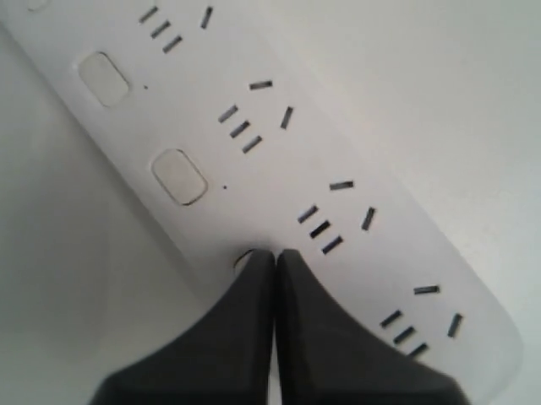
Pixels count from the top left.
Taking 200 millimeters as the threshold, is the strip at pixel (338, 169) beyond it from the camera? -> no
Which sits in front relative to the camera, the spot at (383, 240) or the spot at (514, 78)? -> spot at (383, 240)
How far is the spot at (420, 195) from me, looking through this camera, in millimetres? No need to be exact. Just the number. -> 153
